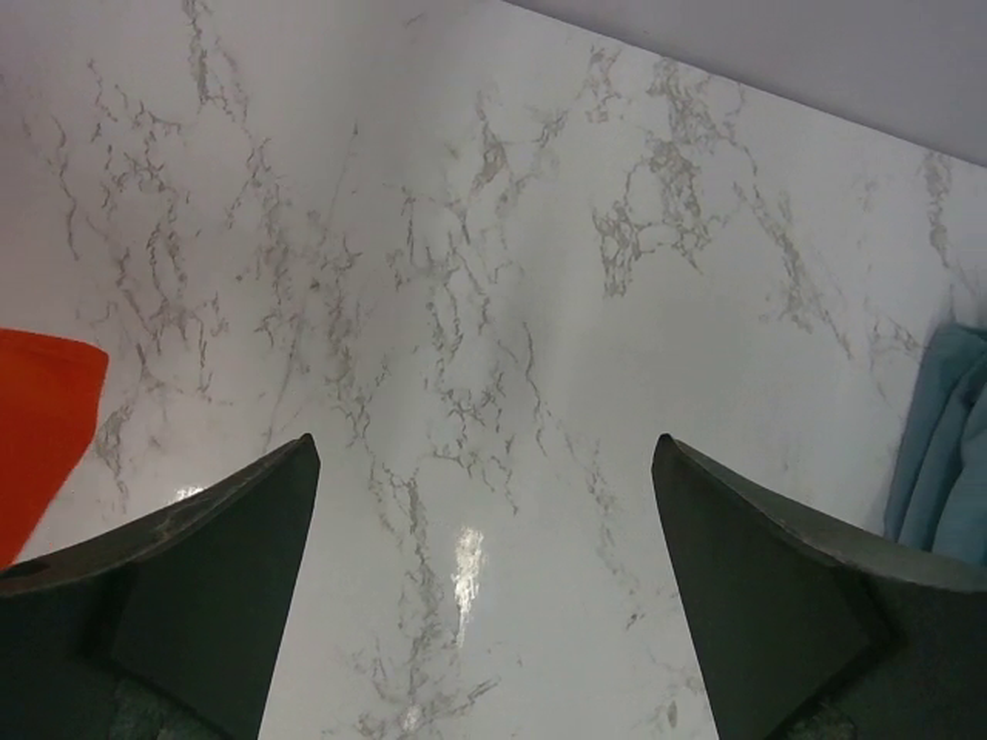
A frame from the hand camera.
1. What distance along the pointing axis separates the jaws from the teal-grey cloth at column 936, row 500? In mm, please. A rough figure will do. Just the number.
68
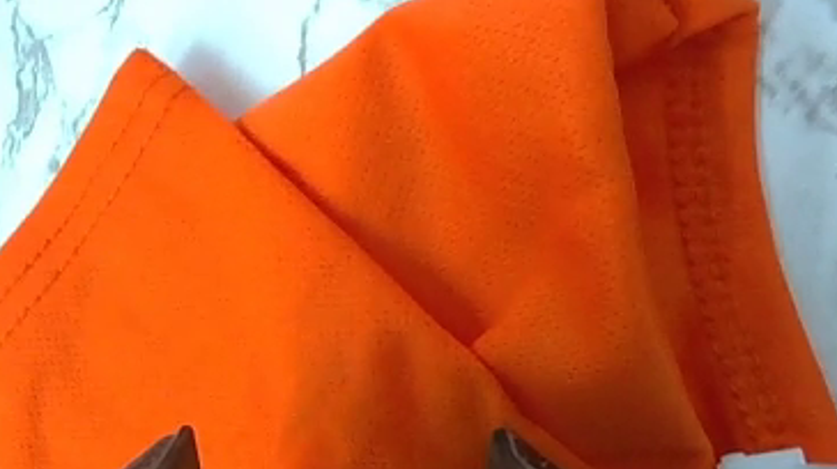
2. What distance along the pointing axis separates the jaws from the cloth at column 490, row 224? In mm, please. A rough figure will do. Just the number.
26
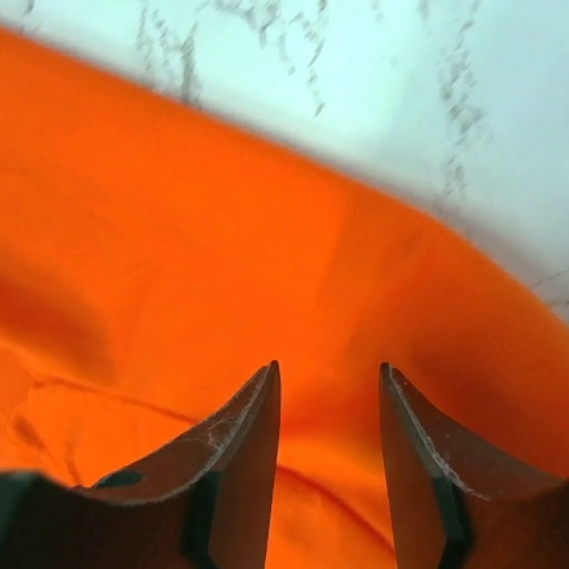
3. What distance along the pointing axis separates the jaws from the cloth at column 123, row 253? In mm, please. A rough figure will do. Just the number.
68
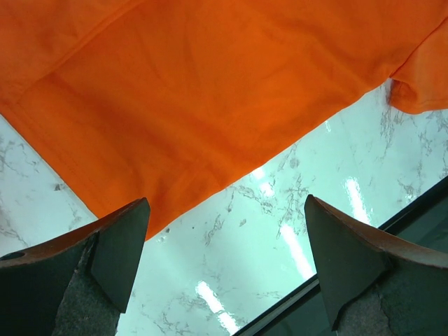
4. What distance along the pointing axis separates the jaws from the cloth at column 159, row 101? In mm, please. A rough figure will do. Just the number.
132
